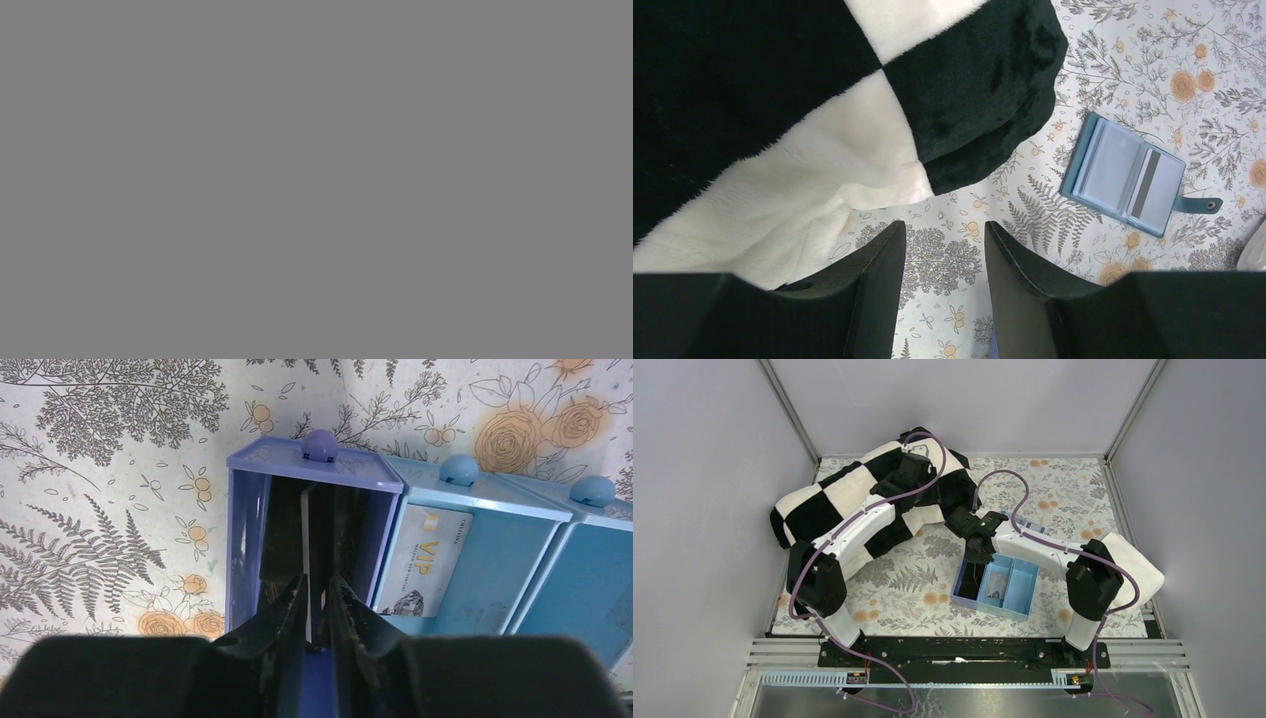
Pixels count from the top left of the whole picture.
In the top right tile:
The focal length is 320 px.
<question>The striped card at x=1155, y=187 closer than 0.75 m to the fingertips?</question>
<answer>Yep</answer>
